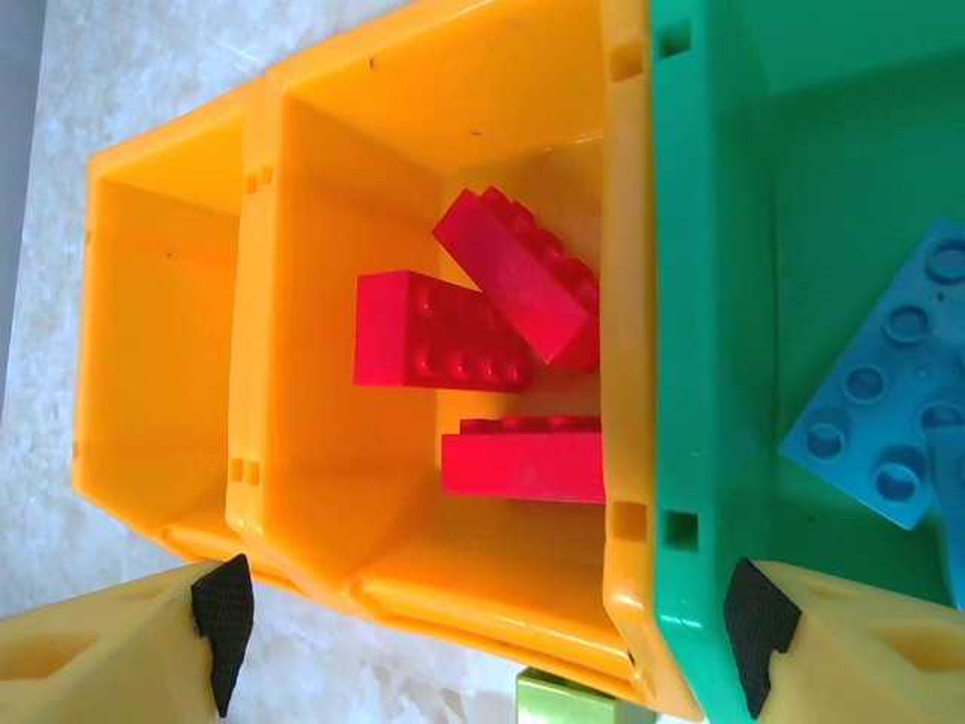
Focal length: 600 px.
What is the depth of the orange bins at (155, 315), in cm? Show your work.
Real size ≈ 17.1 cm
Edges: (155, 130), (156, 544)
Apparent size = √((156 − 155)² + (544 − 130)²) = 414 px
Depth = focal length × real size / apparent size = 600 × 17.1 / 414 = 24.8 cm
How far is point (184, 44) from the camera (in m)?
0.367
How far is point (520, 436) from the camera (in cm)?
17.2
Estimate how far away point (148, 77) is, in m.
0.391
